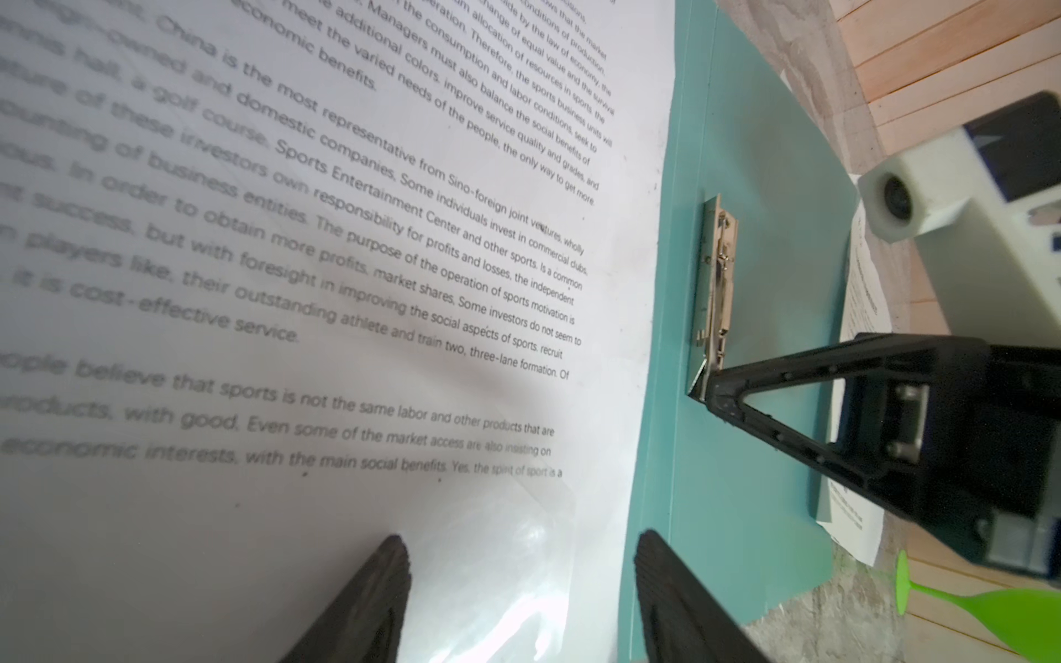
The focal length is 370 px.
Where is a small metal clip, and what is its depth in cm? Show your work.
Position in the image: (713, 309)
Endpoints: (704, 402), (721, 207)
Apparent span = √((721 - 704)² + (402 - 207)²) = 196 px
Physical span ≈ 9.5 cm
Depth = focal length · physical span / apparent span = 370 · 9.5 / 196 = 17.9 cm
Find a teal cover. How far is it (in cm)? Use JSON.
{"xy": [727, 498], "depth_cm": 20.0}
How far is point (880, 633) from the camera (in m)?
0.408
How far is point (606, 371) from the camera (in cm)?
14.6
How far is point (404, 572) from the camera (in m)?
0.091
